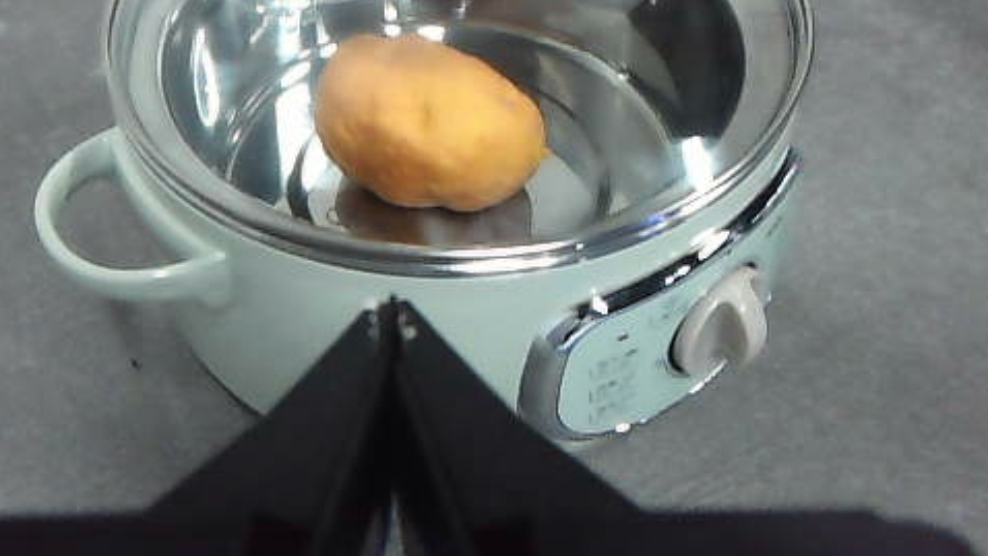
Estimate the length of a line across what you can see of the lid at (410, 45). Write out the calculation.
Real size ≈ 23.2 cm
Edge pixels: (108, 45), (809, 45)
Size in the image = 809 - 108 = 701 px
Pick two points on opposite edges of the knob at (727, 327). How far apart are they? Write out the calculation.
Real size ≈ 3.7 cm
Edge pixels: (681, 369), (767, 291)
Size in the image = sqrt((767 - 681)^2 + (369 - 291)^2) = 116 px
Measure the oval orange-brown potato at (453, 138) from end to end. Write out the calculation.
Real size ≈ 8.9 cm
Edge pixels: (318, 84), (533, 170)
Size in the image = sqrt((533 - 318)^2 + (170 - 84)^2) = 232 px
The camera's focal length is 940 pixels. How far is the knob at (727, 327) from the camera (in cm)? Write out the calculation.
Distance = focal length * real size / size in the image = 940 * 3.7 / 116 = 30.0 cm
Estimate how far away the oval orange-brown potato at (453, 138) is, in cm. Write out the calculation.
Distance = focal length * real size / size in the image = 940 * 8.9 / 232 = 36.1 cm
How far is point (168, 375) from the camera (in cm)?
39.5
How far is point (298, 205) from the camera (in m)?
0.38
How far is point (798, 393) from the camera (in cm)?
37.2
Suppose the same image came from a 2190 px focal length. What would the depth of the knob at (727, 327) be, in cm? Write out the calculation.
Distance = focal length * real size / size in the image = 2190 * 3.7 / 116 = 69.9 cm
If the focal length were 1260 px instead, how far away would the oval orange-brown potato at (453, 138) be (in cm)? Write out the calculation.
Distance = focal length * real size / size in the image = 1260 * 8.9 / 232 = 48.3 cm
